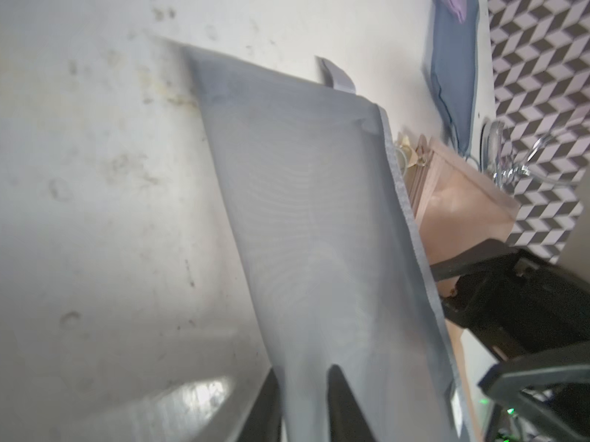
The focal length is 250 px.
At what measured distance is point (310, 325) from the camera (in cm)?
10.7

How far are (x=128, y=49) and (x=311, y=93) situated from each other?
0.244ft

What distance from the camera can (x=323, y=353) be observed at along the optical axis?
0.11 m

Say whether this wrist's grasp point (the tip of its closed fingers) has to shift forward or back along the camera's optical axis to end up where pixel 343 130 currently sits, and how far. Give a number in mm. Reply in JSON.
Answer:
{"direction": "forward", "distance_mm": 38}

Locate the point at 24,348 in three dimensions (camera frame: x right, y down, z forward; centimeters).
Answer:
(-6.3, 2.8, 5.3)

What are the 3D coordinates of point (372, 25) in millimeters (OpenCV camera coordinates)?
(54, -130, 182)

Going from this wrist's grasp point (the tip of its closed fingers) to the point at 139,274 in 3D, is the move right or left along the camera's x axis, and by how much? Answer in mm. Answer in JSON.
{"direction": "left", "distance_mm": 42}

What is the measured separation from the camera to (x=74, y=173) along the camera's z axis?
0.06 metres

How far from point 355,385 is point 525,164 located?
2.009ft

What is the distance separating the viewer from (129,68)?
7.3 centimetres

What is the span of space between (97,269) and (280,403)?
0.06 m

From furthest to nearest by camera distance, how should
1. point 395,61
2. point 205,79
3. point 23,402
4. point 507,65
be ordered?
point 507,65 → point 395,61 → point 205,79 → point 23,402

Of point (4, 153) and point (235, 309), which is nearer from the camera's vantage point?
point (4, 153)

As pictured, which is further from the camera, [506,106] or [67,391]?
[506,106]

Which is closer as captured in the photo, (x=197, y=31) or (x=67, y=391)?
(x=67, y=391)

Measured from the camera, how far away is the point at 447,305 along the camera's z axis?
185 millimetres

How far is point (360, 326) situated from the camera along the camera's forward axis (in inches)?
4.83

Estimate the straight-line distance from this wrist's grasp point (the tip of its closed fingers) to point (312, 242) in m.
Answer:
0.05

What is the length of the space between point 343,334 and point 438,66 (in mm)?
266

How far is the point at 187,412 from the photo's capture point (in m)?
0.08

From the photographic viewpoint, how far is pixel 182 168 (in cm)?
8.1

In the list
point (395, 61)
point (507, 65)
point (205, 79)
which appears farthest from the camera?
point (507, 65)

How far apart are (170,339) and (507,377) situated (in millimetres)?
140

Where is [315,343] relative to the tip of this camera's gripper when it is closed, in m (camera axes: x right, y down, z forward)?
(0.013, -0.003, 0.013)

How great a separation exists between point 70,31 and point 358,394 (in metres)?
0.16

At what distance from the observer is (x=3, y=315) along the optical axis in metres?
0.05

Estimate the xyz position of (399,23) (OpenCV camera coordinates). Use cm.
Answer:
(8.6, -15.5, 21.6)
